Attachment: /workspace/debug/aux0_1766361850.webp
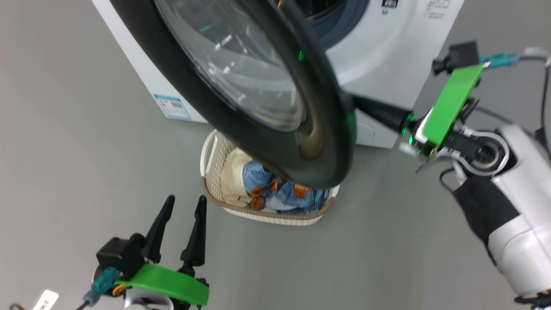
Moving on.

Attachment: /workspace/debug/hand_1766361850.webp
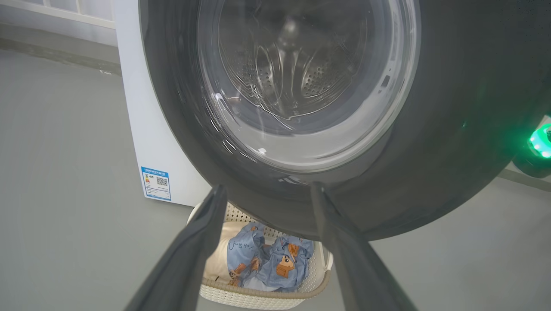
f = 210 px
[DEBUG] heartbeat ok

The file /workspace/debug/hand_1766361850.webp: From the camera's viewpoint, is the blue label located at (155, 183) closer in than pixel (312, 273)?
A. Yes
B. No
B.
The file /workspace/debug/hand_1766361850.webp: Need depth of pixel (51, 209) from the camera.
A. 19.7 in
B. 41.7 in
A.
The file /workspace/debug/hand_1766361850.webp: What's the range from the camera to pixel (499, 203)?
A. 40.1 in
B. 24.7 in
A.
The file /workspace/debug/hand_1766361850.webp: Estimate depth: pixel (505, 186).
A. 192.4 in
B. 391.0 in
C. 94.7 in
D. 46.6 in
D.
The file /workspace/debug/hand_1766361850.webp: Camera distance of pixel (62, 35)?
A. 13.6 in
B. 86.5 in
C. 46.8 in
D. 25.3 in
C.
